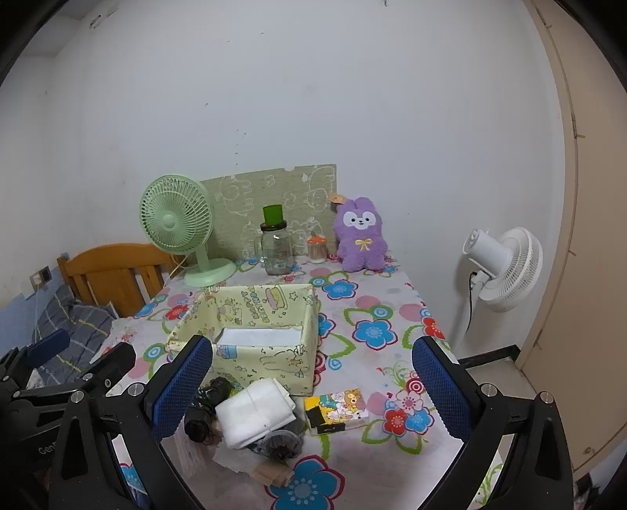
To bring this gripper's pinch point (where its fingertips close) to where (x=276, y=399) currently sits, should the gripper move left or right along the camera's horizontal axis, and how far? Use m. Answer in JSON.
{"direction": "left", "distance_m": 0.041}

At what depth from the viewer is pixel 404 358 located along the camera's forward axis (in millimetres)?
345

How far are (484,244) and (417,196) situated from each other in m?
0.26

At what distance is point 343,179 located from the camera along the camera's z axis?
27.08 inches

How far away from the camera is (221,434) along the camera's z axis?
0.777 ft

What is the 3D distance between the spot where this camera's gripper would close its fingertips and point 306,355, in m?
0.15

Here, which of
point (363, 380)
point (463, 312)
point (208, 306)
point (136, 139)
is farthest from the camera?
point (463, 312)

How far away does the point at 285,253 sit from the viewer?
65.1cm

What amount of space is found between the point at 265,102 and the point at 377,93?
33.8cm

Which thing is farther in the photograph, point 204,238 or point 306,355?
point 204,238

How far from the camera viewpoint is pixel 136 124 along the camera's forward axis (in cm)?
58.7

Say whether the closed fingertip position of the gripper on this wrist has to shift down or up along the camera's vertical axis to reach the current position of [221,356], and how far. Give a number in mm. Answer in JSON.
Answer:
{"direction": "down", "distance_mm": 73}

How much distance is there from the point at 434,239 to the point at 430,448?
0.69 m

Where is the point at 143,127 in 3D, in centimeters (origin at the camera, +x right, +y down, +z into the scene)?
(-60.1, -50.5, 59.5)

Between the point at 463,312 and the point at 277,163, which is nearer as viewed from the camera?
the point at 277,163

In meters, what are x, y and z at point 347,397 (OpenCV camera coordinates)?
(0.044, 0.161, 0.269)

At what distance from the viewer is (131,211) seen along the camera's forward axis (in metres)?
0.73

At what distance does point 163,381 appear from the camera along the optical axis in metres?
0.07

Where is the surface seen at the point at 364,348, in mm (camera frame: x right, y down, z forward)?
(88, 131, 379)

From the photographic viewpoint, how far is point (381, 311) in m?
0.47

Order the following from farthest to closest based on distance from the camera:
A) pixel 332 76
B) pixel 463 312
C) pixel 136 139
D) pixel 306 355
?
pixel 463 312 > pixel 136 139 > pixel 332 76 > pixel 306 355

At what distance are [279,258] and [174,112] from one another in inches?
24.47

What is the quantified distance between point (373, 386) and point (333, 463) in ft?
0.42

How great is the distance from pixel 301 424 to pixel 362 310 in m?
0.28

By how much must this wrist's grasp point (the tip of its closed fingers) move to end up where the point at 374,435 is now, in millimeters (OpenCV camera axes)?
(74, 165, 105)

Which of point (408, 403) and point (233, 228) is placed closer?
point (408, 403)

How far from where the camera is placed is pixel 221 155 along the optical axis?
65.9cm
